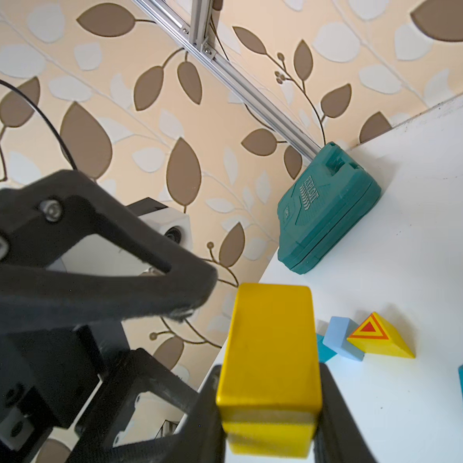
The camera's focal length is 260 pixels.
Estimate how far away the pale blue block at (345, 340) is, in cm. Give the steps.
True size ≈ 3.5 cm
Edge pixels: (340, 355), (353, 321)
Size in pixels = √((353 - 340)² + (355 - 321)²) = 36 px
Distance = focal length · true size / size in pixels = 260 · 3.5 / 36 = 25.3 cm
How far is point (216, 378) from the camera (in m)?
0.085
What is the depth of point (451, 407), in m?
0.182
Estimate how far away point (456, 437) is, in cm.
17.1
